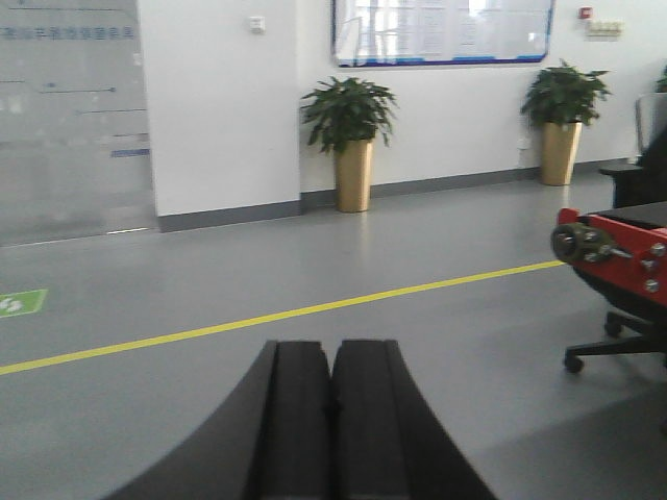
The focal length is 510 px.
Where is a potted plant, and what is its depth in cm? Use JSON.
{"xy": [348, 111], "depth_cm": 364.4}
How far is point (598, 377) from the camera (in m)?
1.717
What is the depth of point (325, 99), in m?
3.686
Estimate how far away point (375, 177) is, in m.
4.153
